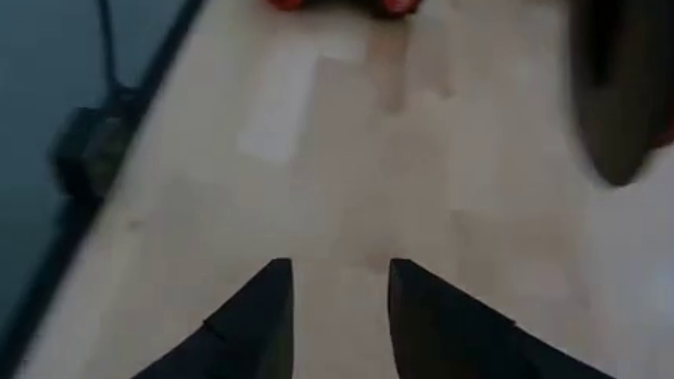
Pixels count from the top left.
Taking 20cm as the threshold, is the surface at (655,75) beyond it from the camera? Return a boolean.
False
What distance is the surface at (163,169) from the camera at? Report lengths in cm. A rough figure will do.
37
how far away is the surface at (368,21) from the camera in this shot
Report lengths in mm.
530
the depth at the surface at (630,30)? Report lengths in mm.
114
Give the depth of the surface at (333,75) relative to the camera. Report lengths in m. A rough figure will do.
0.47
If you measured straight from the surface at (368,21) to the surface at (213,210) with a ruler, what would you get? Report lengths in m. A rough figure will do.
0.28
